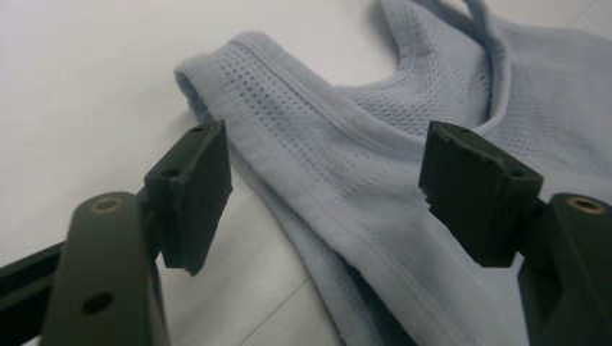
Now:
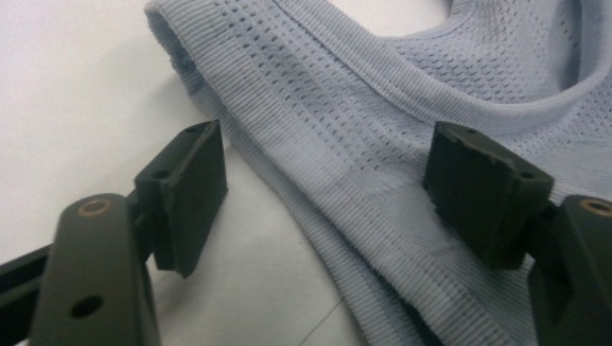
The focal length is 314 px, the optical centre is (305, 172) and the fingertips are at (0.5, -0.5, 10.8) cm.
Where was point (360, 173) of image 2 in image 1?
[323, 183]
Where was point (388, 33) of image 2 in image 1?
[350, 83]
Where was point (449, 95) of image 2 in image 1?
[386, 130]
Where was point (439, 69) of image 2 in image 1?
[384, 111]
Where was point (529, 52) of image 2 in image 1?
[451, 100]
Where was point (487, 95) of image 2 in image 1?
[420, 131]
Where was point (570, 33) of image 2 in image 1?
[488, 86]
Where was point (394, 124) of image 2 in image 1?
[349, 149]
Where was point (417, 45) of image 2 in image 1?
[369, 93]
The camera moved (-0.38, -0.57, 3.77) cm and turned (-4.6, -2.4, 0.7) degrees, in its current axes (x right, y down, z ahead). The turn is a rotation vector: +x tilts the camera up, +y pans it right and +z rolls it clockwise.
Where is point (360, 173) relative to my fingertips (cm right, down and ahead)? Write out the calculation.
Same point in image 1: (323, 183)
Lens distortion: small
Corrected for the turn = (323, 183) rotated by (4.6, 2.4, -0.7) degrees = (336, 157)
Disparity in x = 336 - 360 = -24 px
Pixels from centre = 336 - 305 = 31 px
Depth = (focal length * move right - pixels from centre * move ahead) / disparity = (314 * (-0.38) - 31 * 3.77) / (-24) = (-119.32 - 116.87) / (-24) = -236.19 / (-24) = 9.8 cm
Right of the camera = (x - centre x) * depth / focal length = (360 - 305) * 9.8 / 314 = 1.7 cm
Down from the camera = (y - centre y) * depth / focal length = (173 - 172) * 9.8 / 314 = 0.0 cm
From the fingertips = (right, down, depth) - fingertips = (1.7, 0.0, 9.8) - (0.5, -0.5, 10.8) = (1.2, 0.5, -1.0) cm
Between the fingers? yes
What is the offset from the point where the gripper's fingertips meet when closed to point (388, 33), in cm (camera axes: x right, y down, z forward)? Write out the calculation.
Same point in image 1: (350, 83)
Lens distortion: small
Corrected for the turn = (350, 83) rotated by (4.6, 2.4, -0.7) degrees = (364, 54)
Disparity in x = 364 - 388 = -24 px
Pixels from centre = 364 - 305 = 59 px
Depth = (focal length * move right - pixels from centre * move ahead) / disparity = (314 * (-0.38) - 59 * 3.77) / (-24) = (-119.32 - 222.43) / (-24) = -341.75 / (-24) = 14.2 cm
Right of the camera = (x - centre x) * depth / focal length = (388 - 305) * 14.2 / 314 = 3.8 cm
Down from the camera = (y - centre y) * depth / focal length = (33 - 172) * 14.2 / 314 = -6.3 cm
From the fingertips = (right, down, depth) - fingertips = (3.8, -6.3, 14.2) - (0.5, -0.5, 10.8) = (3.3, -5.8, 3.4) cm
Between the fingers? no
